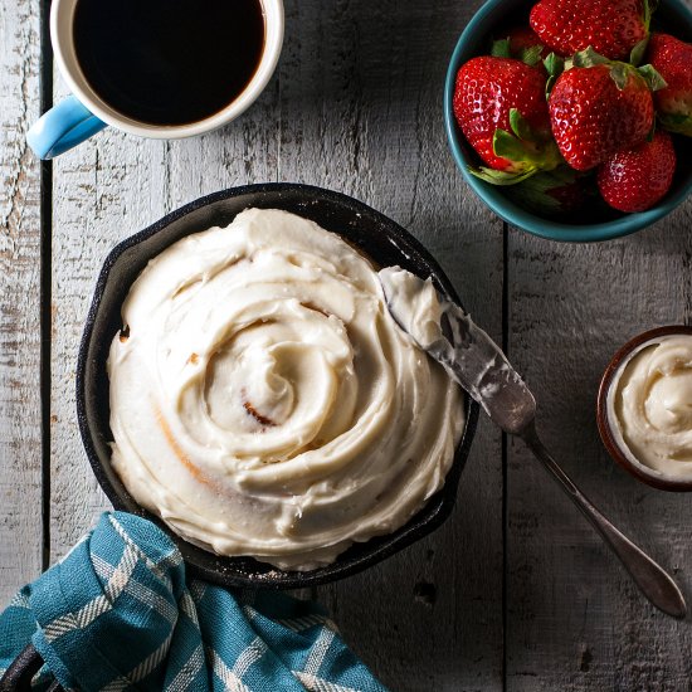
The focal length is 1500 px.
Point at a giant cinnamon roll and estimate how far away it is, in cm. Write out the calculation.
Position in the image: (274, 395)
Opposite edges: (151, 262), (395, 529)
Span in the image = sqrt((395 - 151)^2 + (529 - 262)^2) = 362 px
Real span: about 13.8 cm
Depth = focal length * real span / span in the image = 1500 * 13.8 / 362 = 57.2 cm
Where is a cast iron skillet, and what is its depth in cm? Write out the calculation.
Position in the image: (107, 326)
Opposite edges: (217, 194), (296, 586)
Span in the image = sqrt((296 - 217)^2 + (586 - 194)^2) = 400 px
Real span: about 15.9 cm
Depth = focal length * real span / span in the image = 1500 * 15.9 / 400 = 59.6 cm
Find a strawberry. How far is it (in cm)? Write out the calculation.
Position in the image: (505, 117)
Opposite edges: (482, 57), (526, 176)
Span in the image = sqrt((526 - 482)^2 + (176 - 57)^2) = 127 px
Real span: about 4.9 cm
Depth = focal length * real span / span in the image = 1500 * 4.9 / 127 = 57.9 cm
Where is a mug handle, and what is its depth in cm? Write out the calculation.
Position in the image: (63, 128)
Opposite edges: (29, 145), (92, 113)
Span in the image = sqrt((92 - 29)^2 + (145 - 113)^2) = 71 px
Real span: about 2.8 cm
Depth = focal length * real span / span in the image = 1500 * 2.8 / 71 = 59.2 cm
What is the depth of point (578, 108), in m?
0.557
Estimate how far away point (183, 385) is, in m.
0.564
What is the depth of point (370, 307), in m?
0.576
